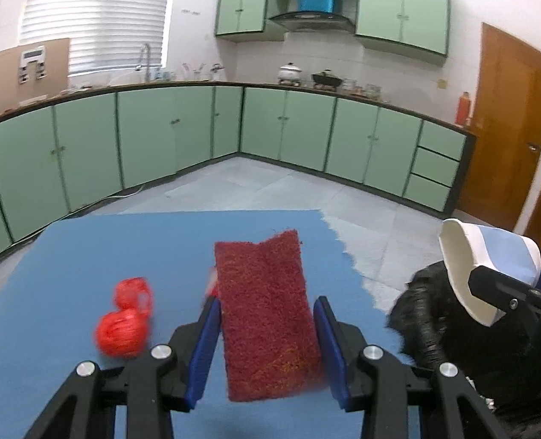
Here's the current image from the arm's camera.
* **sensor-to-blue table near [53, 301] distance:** 0.24 m
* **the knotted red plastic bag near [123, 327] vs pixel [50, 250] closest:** the knotted red plastic bag near [123, 327]
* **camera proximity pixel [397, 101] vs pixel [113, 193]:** pixel [113, 193]
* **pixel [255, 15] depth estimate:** 2.07 m
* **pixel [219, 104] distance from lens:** 2.19 m
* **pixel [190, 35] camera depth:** 2.13 m
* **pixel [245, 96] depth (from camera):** 2.41 m
